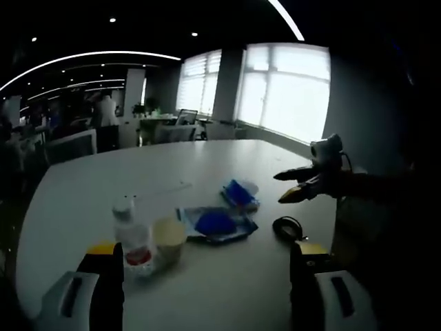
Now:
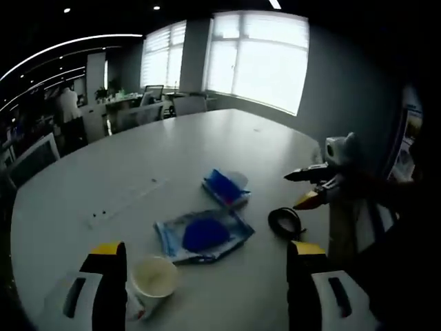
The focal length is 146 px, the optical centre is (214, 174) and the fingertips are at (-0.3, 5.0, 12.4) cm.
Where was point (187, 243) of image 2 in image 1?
[199, 227]
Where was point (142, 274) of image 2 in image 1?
[161, 229]
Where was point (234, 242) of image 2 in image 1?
[239, 233]
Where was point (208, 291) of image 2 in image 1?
[208, 265]
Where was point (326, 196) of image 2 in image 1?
[310, 192]
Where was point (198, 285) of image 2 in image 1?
[201, 259]
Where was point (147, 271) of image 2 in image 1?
[165, 227]
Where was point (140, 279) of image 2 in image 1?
[156, 232]
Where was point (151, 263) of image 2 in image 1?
[170, 222]
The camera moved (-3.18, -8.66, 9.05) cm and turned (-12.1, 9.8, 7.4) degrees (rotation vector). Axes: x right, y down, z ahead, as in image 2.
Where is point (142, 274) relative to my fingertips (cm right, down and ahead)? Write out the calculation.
Match in image 1: (161, 229)
Lens distortion: too large to triangulate
Depth ≈ 17.7 cm
Right of the camera ≈ -11.8 cm
Down from the camera ≈ 16.3 cm
From the fingertips = (right, down, depth) − fingertips = (-11.8, 16.3, 17.7) − (-0.3, 5.0, 12.4) = (-11.5, 11.3, 5.3) cm
Would the fingertips close on that exact spot? no
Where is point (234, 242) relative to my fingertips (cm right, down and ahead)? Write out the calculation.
Match in image 1: (239, 233)
Lens distortion: small
Corrected for the turn = (239, 233) rotated by (12.1, -9.8, -7.4) degrees = (218, 197)
Shift in y = 197 − 242 = -45 px
Pixels from centre = 197 − 174 = 23 px
Depth = (focal length × move down − pixels from centre × move ahead) / shift = (146 × (-8.66) − 23 × 9.05) / (-45) = (-1264.36 − 208.15) / (-45) = -1472.51 / (-45) = 32.7 cm
Right of the camera ≈ 4.8 cm
Down from the camera ≈ 16.5 cm
From the fingertips = (right, down, depth) − fingertips = (4.8, 16.5, 32.7) − (-0.3, 5.0, 12.4) = (5.1, 11.5, 20.3) cm
Would the fingertips close on that exact spot? no
